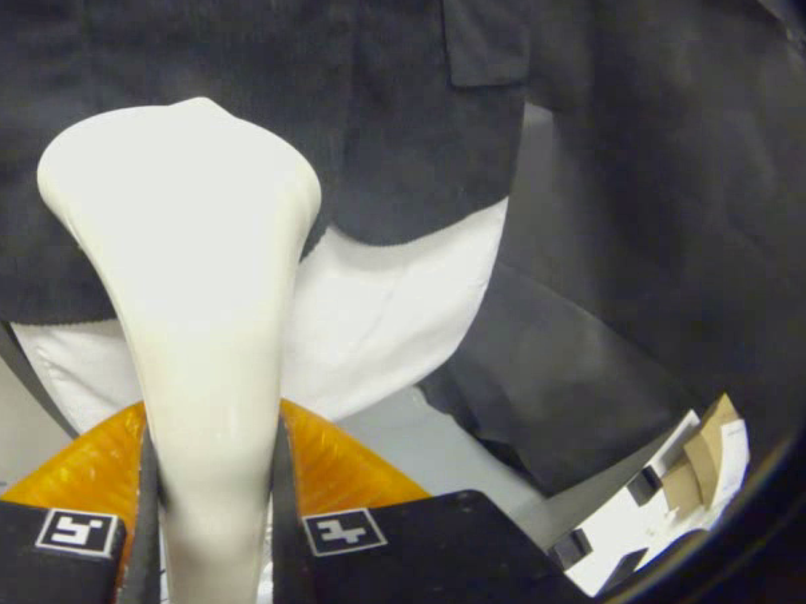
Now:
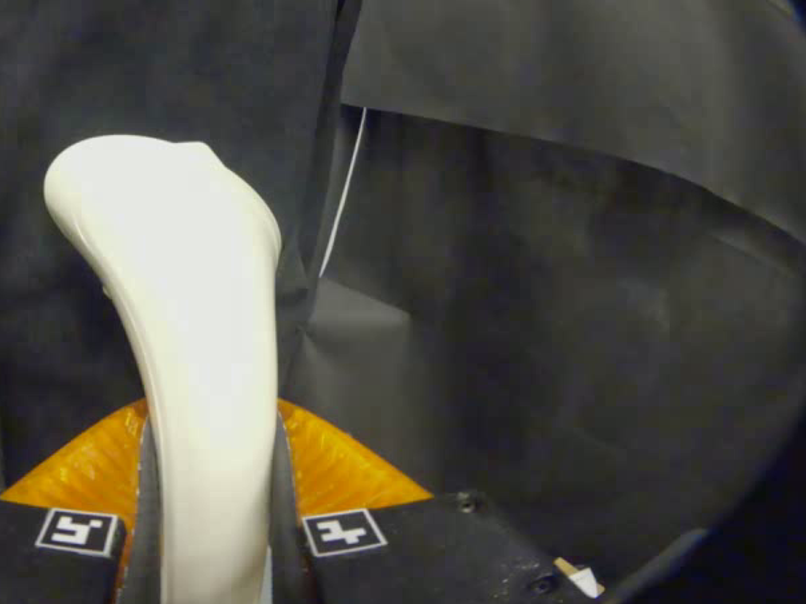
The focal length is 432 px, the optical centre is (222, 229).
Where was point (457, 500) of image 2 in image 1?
on the gripper
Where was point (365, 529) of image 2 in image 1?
on the gripper
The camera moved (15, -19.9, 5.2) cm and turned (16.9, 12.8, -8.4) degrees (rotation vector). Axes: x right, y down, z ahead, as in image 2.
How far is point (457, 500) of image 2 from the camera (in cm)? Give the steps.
Same point in image 1: it moves with the camera, so can't triangulate
Estimated depth ≈ 6.2 cm
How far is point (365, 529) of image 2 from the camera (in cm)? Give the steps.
Same point in image 1: it moves with the camera, so can't triangulate
Estimated depth ≈ 5.9 cm
